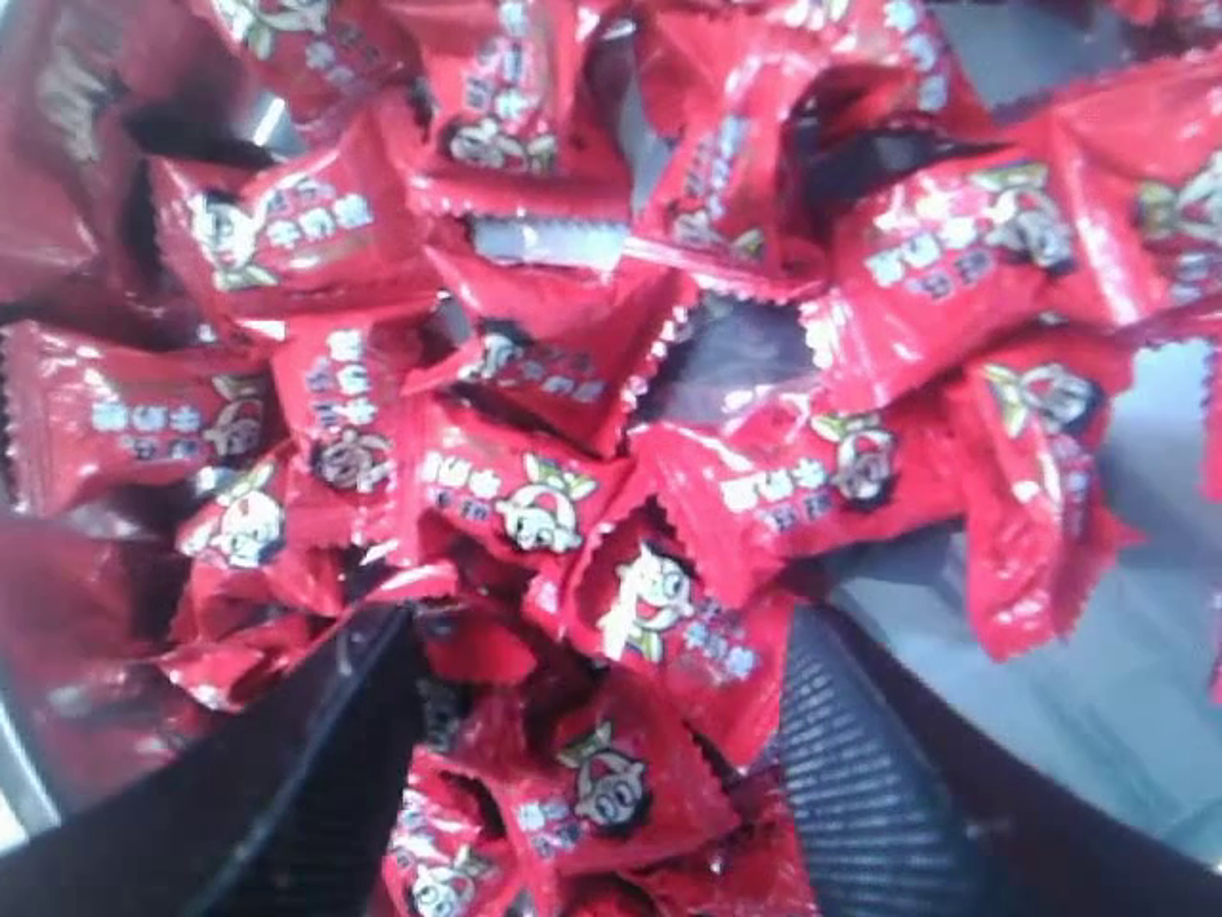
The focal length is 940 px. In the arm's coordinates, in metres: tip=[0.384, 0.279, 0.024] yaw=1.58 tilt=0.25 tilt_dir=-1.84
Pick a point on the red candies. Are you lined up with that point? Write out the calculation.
Red candies: pixel (552, 507)
Going straight down, the gripper lands at: (628, 617)
Gap right in the picture ≈ -0.012 m
Gap up in the picture ≈ 0.016 m
Picture right, in the arm's axes = (cos(yaw), sin(yaw)) = (cos(1.58), sin(1.58)) = (-0.009, 1.000)
Picture up, in the arm's axes = (-sin(yaw), cos(yaw)) = (-1.000, -0.009)
Move = gap right × picture right + gap up × picture up = -0.012 × (-0.009, 1.000) + 0.016 × (-1.000, -0.009) = (-0.016, -0.012) m
New position = tip + move = (0.384, 0.279) + (-0.016, -0.012) = (0.368, 0.267) m
Distance to move = √((-0.016)² + (-0.012)²) = 0.02000 m
Lined up (within 0.02 m)? 0.02000 ≥ 0.02, so no
